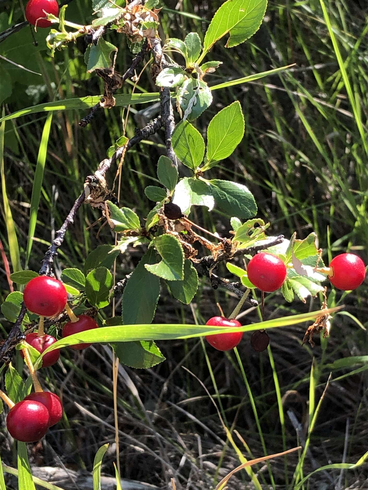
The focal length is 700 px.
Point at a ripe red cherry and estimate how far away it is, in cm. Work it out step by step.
Position in the image: (45, 296)
Edges: (24, 289), (66, 303)
Span in the image = sqrt((66 - 24)^2 + (303 - 289)^2) = 44 px
True span ≈ 1.3 cm
Distance from the camera = focal length * true span / span in the image = 700 * 1.3 / 44 = 20.7 cm
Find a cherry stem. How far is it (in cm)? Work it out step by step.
Position in the image: (32, 371)
Edges: (24, 349), (39, 392)
Span in the image = sqrt((39 - 24)^2 + (392 - 349)^2) = 46 px
True span ≈ 1.5 cm
Distance from the camera = focal length * true span / span in the image = 700 * 1.5 / 46 = 22.8 cm
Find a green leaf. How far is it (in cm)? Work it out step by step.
Position in the image: (141, 293)
Edges: (135, 339), (150, 249)
Span in the image = sqrt((150 - 135)^2 + (339 - 249)^2) = 91 px
True span ≈ 3.0 cm
Distance from the camera = focal length * true span / span in the image = 700 * 3.0 / 91 = 23.1 cm
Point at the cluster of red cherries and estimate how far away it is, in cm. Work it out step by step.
Position in the image: (44, 403)
Edges: (31, 441), (56, 280)
Span in the image = sqrt((56 - 31)^2 + (441 - 280)^2) = 163 px
True span ≈ 5.1 cm
Distance from the camera = focal length * true span / span in the image = 700 * 5.1 / 163 = 21.9 cm
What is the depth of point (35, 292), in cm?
21.2
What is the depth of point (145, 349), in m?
0.249
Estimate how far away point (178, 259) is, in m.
0.217
